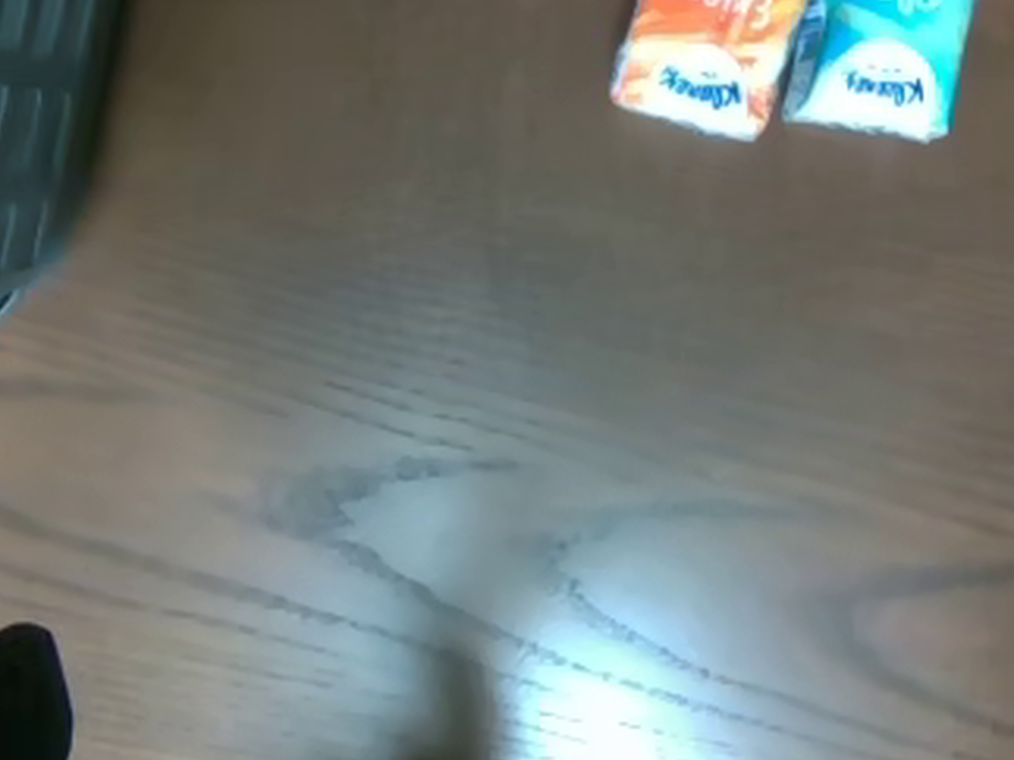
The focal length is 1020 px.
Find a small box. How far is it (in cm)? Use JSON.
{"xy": [886, 23], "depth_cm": 32.5}
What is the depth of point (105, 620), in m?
0.404
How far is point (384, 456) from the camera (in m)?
0.390
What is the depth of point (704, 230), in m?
0.373
